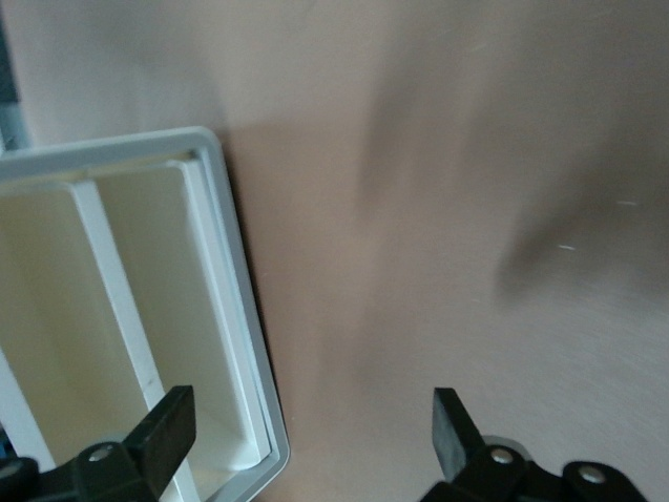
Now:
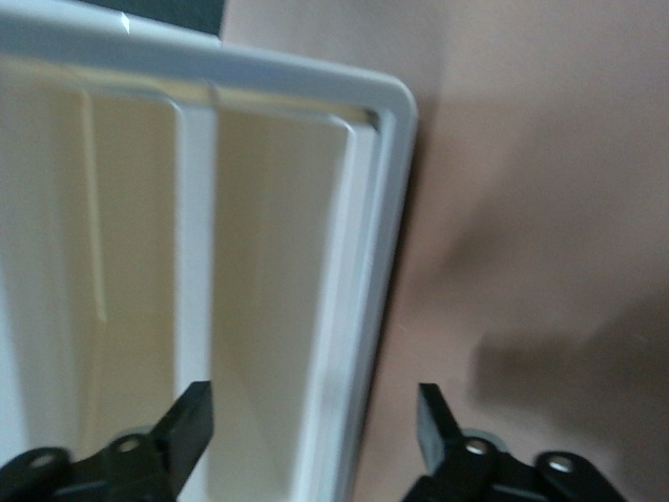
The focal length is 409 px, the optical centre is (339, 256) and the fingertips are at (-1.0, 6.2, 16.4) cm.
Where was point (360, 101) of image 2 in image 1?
[181, 148]
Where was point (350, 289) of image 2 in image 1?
[221, 267]
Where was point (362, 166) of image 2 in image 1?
[198, 185]
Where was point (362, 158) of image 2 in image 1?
[196, 180]
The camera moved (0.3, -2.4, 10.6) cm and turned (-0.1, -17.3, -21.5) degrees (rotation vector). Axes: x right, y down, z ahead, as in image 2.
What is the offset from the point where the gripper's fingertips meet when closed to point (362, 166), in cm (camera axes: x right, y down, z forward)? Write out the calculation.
Same point in image 1: (198, 185)
Lens distortion: small
Corrected for the turn = (198, 185) rotated by (0.1, 17.3, 21.5) degrees = (358, 165)
Disparity in x = 358 − 362 = -4 px, too small to triangulate
Depth ≈ 17.8 cm
Right of the camera = (x − centre x) × depth / focal length = (362 − 339) × 17.8 / 409 = 1.0 cm
Down from the camera = (y − centre y) × depth / focal length = (166 − 256) × 17.8 / 409 = -3.9 cm
From the fingertips = (right, down, depth) − fingertips = (1.0, -3.9, 17.8) − (-1.0, 6.2, 16.4) = (2.0, -10.1, 1.4) cm
Between the fingers? no
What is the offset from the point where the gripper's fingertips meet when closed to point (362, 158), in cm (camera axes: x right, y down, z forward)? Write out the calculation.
Same point in image 1: (196, 180)
Lens distortion: small
Corrected for the turn = (196, 180) rotated by (0.1, 17.3, 21.5) degrees = (358, 160)
Disparity in x = 358 − 362 = -4 px, too small to triangulate
Depth ≈ 17.6 cm
Right of the camera = (x − centre x) × depth / focal length = (362 − 339) × 17.6 / 409 = 1.0 cm
Down from the camera = (y − centre y) × depth / focal length = (158 − 256) × 17.6 / 409 = -4.2 cm
From the fingertips = (right, down, depth) − fingertips = (1.0, -4.2, 17.6) − (-1.0, 6.2, 16.4) = (2.0, -10.4, 1.2) cm
Between the fingers? no
